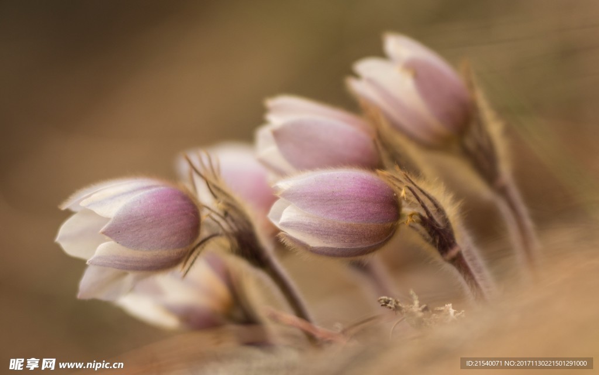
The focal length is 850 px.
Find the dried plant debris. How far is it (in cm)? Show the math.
Pixel: (421, 312)
Edges: (378, 302), (462, 317)
Span in pixels = sqrt((462 - 378)^2 + (317 - 302)^2) = 85 px
Real span ≈ 1.8 cm
Depth = focal length * real span / span in pixels = 850 * 1.8 / 85 = 18.0 cm
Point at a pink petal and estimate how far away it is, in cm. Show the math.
Pixel: (330, 230)
Edges: (274, 223), (387, 238)
Span in pixels = sqrt((387 - 274)^2 + (238 - 223)^2) = 114 px
Real span ≈ 2.4 cm
Depth = focal length * real span / span in pixels = 850 * 2.4 / 114 = 17.9 cm
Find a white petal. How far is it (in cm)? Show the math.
Pixel: (307, 110)
Edges: (266, 104), (367, 123)
Span in pixels = sqrt((367 - 266)^2 + (123 - 104)^2) = 103 px
Real span ≈ 2.5 cm
Depth = focal length * real span / span in pixels = 850 * 2.5 / 103 = 20.6 cm
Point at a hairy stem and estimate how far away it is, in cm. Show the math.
Pixel: (289, 291)
Edges: (265, 250), (316, 340)
Span in pixels = sqrt((316 - 265)^2 + (340 - 250)^2) = 103 px
Real span ≈ 2.6 cm
Depth = focal length * real span / span in pixels = 850 * 2.6 / 103 = 21.5 cm
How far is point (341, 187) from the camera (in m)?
0.18
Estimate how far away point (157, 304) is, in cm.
22.8
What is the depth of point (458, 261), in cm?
19.0
